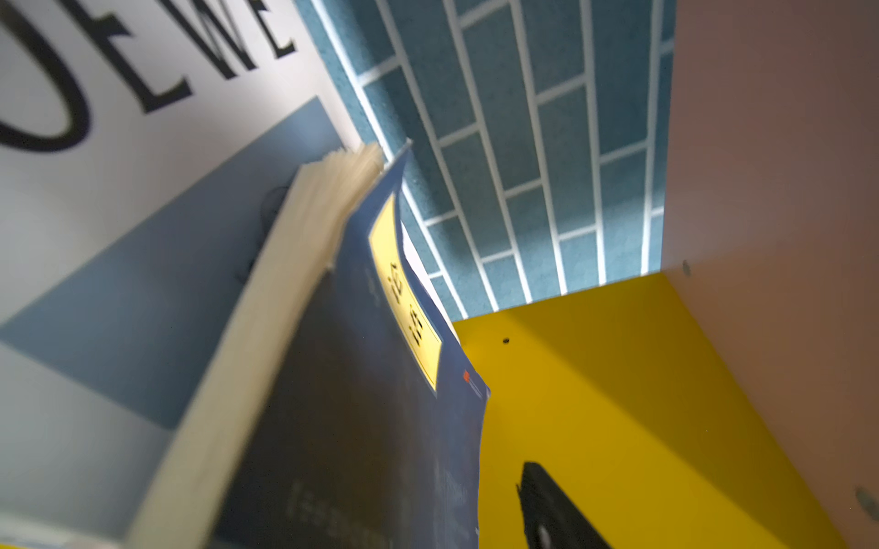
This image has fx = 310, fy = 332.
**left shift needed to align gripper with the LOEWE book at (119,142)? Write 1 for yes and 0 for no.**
1

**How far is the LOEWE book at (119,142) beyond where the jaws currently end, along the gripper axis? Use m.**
0.017 m

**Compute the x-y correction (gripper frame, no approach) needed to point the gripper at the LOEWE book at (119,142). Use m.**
0.068 m left, 0.087 m up

